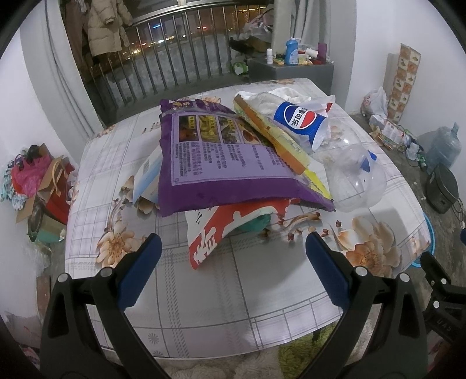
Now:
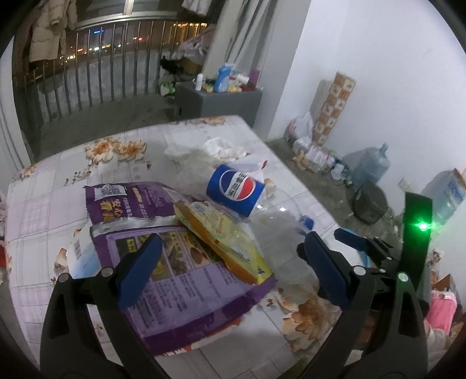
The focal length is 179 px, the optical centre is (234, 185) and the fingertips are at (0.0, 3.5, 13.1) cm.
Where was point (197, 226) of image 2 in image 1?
[251, 115]
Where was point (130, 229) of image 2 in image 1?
[193, 110]
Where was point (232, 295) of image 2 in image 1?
[276, 174]
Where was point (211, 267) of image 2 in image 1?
[260, 147]
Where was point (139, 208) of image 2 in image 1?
[205, 107]
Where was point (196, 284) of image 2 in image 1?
[242, 154]
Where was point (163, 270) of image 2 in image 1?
[214, 137]
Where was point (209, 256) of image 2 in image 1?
[261, 141]
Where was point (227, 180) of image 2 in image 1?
[290, 112]
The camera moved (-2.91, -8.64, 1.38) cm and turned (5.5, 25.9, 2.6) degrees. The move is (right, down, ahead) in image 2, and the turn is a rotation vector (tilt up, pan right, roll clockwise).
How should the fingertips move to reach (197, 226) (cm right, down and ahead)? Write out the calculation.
Match in image 1: (251, 115)
Lens distortion: small
Corrected for the turn = (251, 115) rotated by (-5.5, -25.9, -2.6) degrees = (165, 132)
Parallax in y = 132 - 226 = -94 px
Pixels from centre = 132 - 185 = -53 px
Depth = (focal length * move down - pixels from centre * move ahead) / parallax = (179 * (-8.64) - (-53) * 1.38) / (-94) = (-1546.56 - (-73.14)) / (-94) = -1473.42 / (-94) = 15.7 cm
Right of the camera ≈ -3.4 cm
Down from the camera ≈ 3.7 cm
From the fingertips = (right, down, depth) - fingertips = (-3.4, 3.7, 15.7) - (0.0, 3.5, 13.1) = (-3.4, 0.2, 2.6) cm
Would closing now pinch that exact spot? no
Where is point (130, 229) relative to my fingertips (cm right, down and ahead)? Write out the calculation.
Match in image 1: (193, 110)
Lens distortion: too large to triangulate
Estimated depth ≈ 12.2 cm
Right of the camera ≈ -8.3 cm
Down from the camera ≈ 3.5 cm
From the fingertips = (right, down, depth) - fingertips = (-8.3, 3.5, 12.2) - (0.0, 3.5, 13.1) = (-8.3, 0.0, -0.9) cm
Would closing now pinch that exact spot? no
